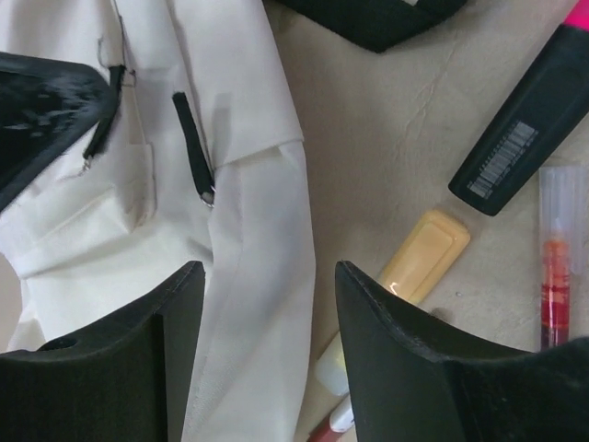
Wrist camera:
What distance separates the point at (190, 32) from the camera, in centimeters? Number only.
18.9
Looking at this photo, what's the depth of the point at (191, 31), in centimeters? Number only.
18.9
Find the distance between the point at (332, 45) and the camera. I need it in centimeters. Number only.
21.5
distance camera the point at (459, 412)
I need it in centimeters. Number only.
5.7
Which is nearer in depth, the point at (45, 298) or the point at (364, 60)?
point at (364, 60)
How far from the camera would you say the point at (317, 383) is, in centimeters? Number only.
24.6
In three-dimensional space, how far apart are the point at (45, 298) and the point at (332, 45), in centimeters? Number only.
24.4
